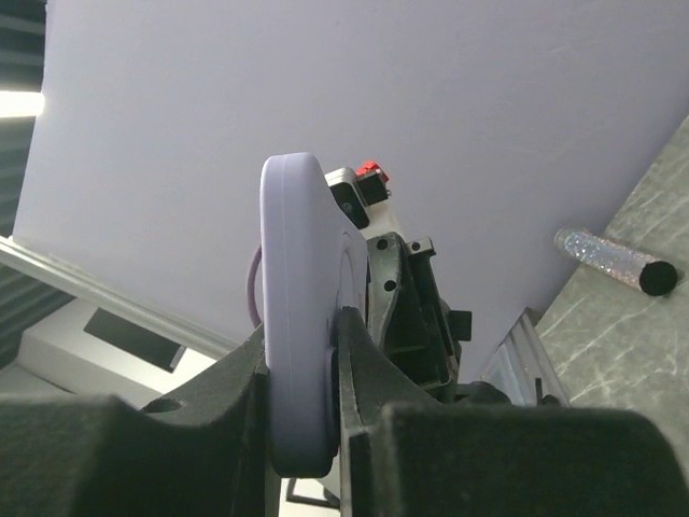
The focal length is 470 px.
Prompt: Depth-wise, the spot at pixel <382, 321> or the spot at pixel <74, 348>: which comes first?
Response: the spot at pixel <382, 321>

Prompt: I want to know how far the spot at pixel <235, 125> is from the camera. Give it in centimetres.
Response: 70.9 centimetres

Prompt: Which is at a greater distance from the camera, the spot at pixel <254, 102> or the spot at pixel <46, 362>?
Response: the spot at pixel <46, 362>

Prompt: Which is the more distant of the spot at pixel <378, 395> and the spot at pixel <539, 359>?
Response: the spot at pixel <539, 359>

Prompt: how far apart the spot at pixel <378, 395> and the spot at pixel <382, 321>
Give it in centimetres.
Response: 18.3 centimetres

